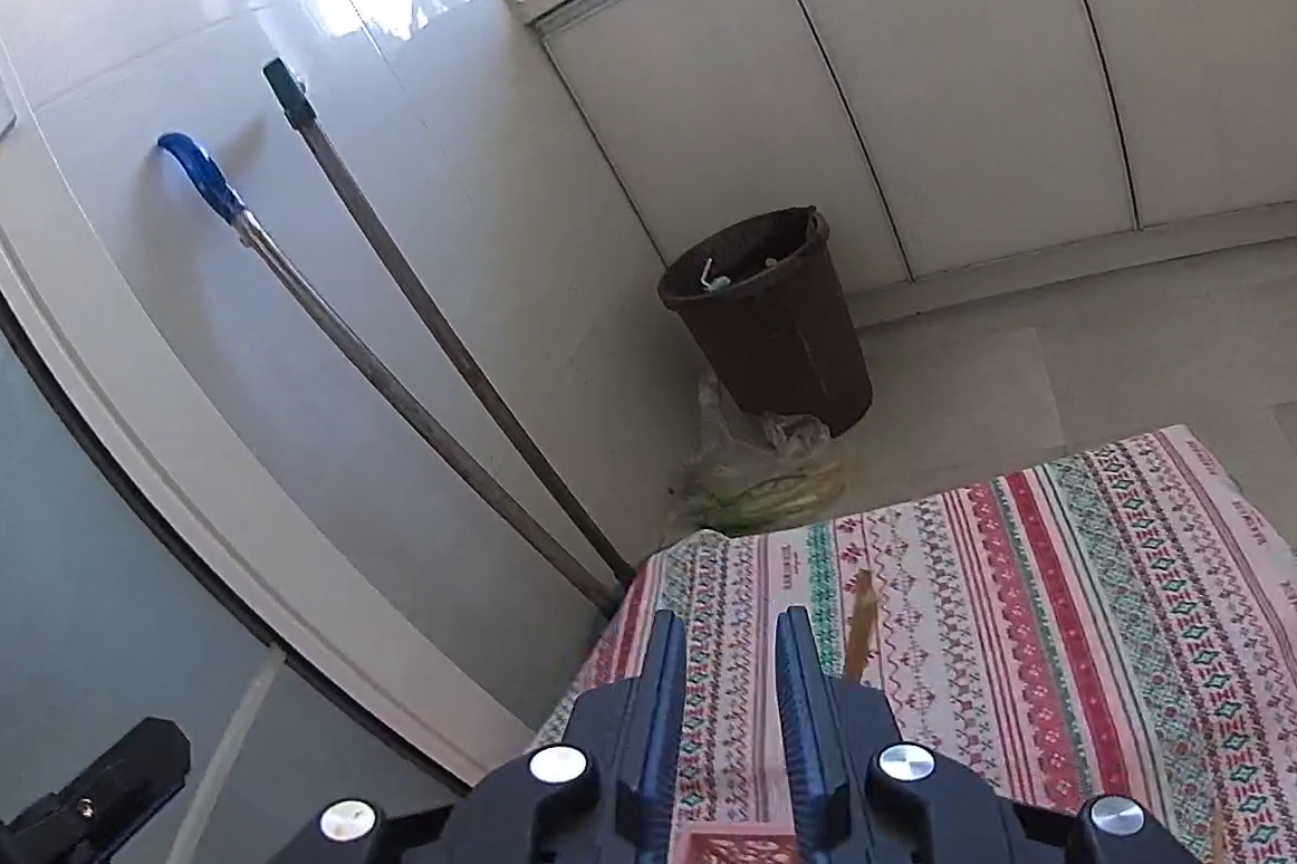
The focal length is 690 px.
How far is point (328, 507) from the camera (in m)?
0.52
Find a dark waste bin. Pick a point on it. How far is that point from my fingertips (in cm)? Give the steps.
Where the fingertips would meet: at (734, 655), depth ≈ 12.9 cm
Dark waste bin: at (780, 339), depth ≈ 91.4 cm
Ahead = object depth - fingertip depth = 91.4 - 12.9 = 78.5 cm
Right of the fingertips ≈ 6.9 cm
Down from the fingertips ≈ -20.5 cm
Straight-line distance = √(ahead² + right² + down²) = √(78.5² + 6.9² + (-20.5)²) = 81.4 cm
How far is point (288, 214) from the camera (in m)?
0.52
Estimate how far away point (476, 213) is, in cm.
77.5
